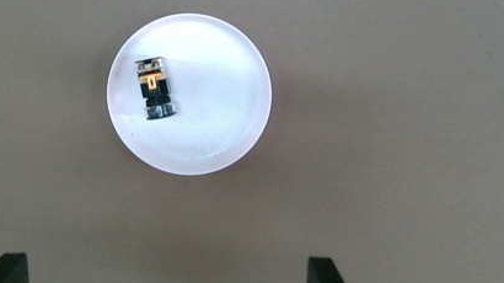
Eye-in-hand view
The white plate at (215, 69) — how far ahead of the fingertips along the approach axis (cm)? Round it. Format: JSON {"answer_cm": 38}
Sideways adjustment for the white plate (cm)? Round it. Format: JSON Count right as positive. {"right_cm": 3}
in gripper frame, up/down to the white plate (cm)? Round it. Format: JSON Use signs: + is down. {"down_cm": -5}
